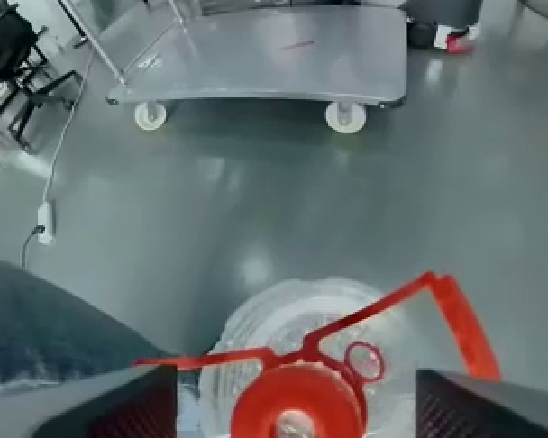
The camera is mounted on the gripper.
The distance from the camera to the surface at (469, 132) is 77 cm.
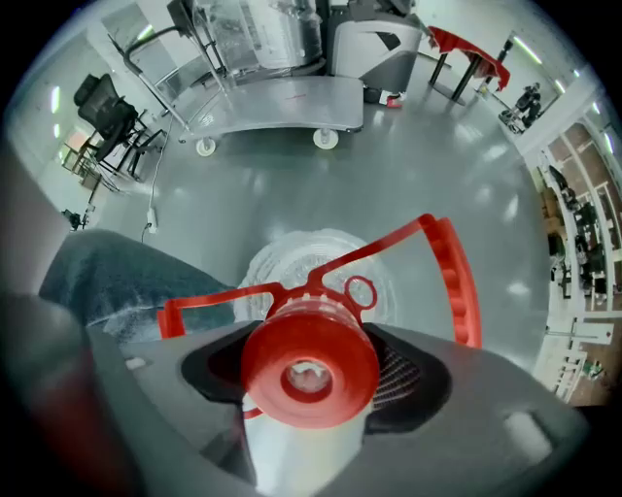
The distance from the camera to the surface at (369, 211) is 61 cm.
